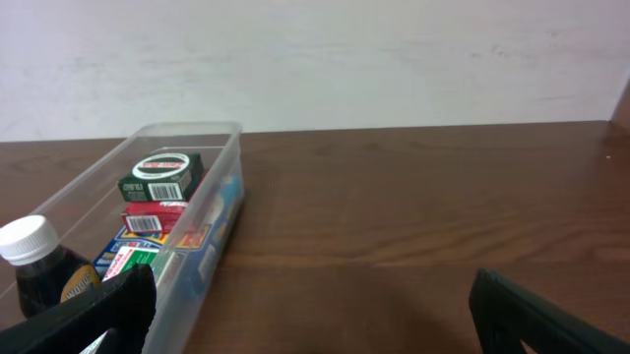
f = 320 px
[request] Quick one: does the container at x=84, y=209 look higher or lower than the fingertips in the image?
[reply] higher
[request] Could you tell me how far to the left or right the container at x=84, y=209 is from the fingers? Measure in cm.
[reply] left by 21.7
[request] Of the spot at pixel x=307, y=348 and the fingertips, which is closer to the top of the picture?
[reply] the fingertips
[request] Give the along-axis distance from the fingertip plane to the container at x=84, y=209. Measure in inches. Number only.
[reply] 7.3
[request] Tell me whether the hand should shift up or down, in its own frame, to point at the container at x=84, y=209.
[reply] down
